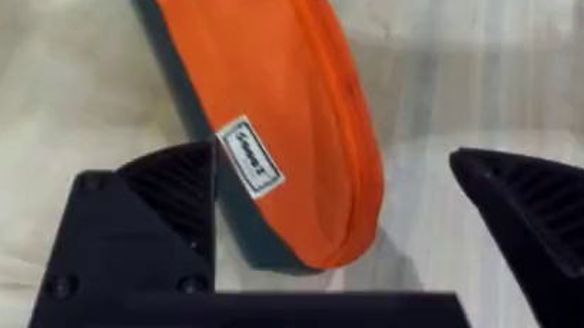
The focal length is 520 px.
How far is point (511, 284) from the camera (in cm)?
29.8
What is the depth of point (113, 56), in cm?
31.5
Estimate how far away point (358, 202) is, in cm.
21.9
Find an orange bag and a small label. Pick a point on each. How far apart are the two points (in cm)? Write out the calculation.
Orange bag: at (241, 20), depth ≈ 24.3 cm
Small label: at (252, 162), depth ≈ 24.3 cm
Gap across the image ≈ 6.6 cm
Depth gap = 24.3 − 24.3 = 0.0 cm
Total distance = √(gap across the image² + depth gap²) = √(6.6² + 0.0²) = 6.6 cm
